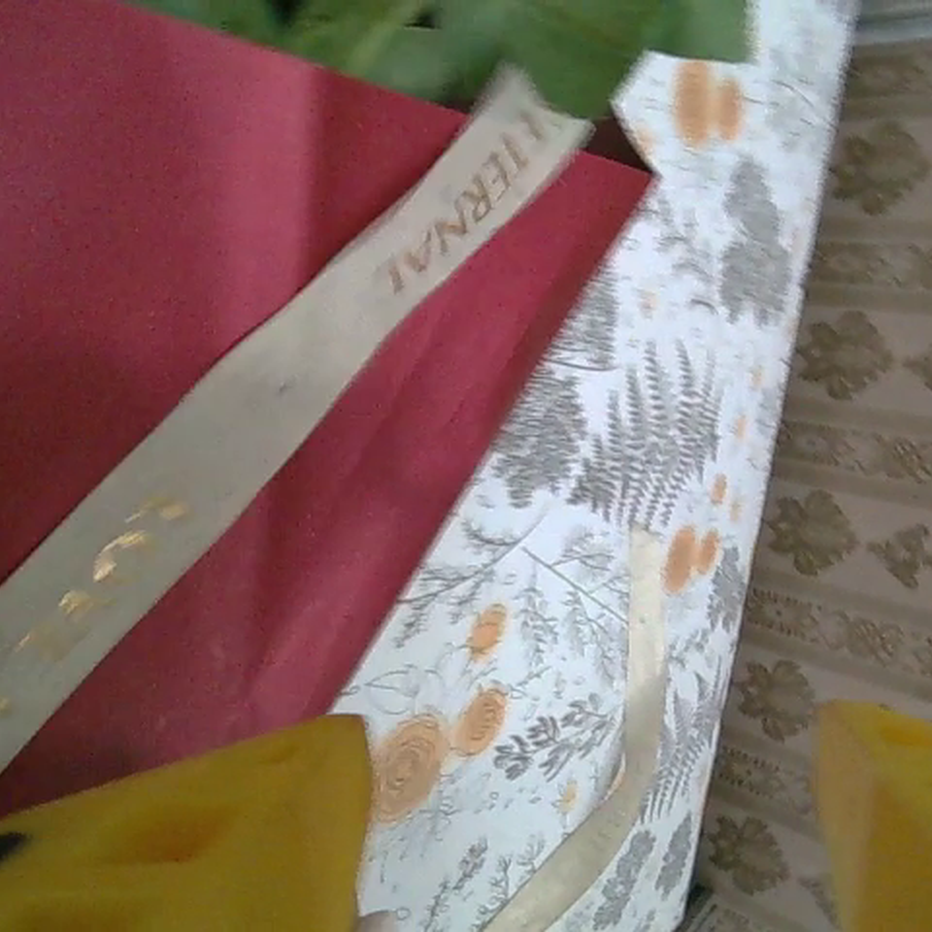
side-to-side offset of the cream ribbon at (51, 622) from fingertips Left by 0.084 m.
What distance separates the red paper at (160, 173) from the camera? 0.114 m.
Exercise: find the lateral displacement from the fingertips to the red paper at (160, 173). Left by 0.065 m.
Depth estimate for the cream ribbon at (51, 622), please. 0.118 m.
How far is the red paper at (160, 173) from the tool's pointing line, up or down, in the wrist camera image? Up by 0.062 m.
